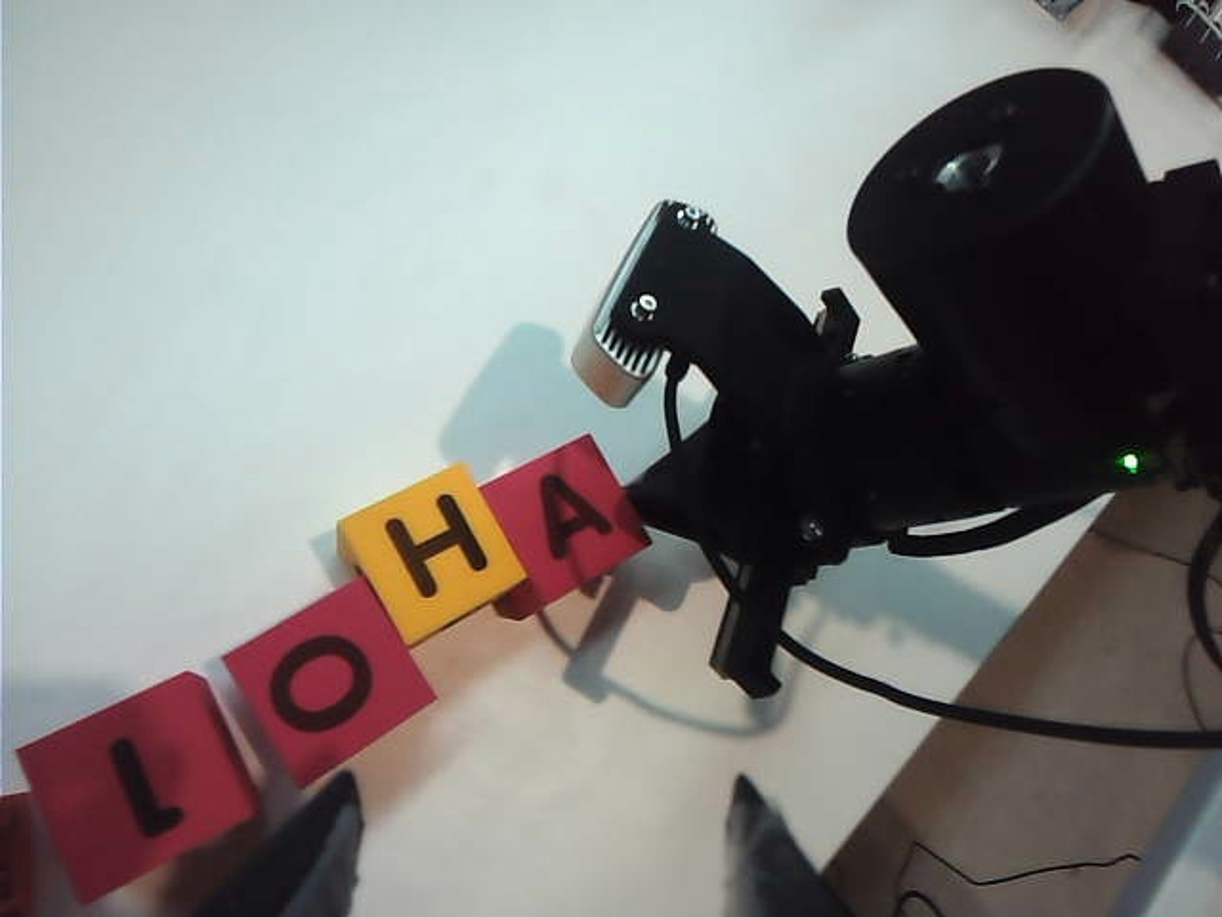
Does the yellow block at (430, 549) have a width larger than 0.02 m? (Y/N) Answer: Y
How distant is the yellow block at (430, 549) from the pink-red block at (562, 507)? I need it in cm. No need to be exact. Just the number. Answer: 5
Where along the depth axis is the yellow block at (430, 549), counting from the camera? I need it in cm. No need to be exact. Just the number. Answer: 31
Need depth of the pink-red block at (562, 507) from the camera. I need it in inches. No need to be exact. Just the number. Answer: 13
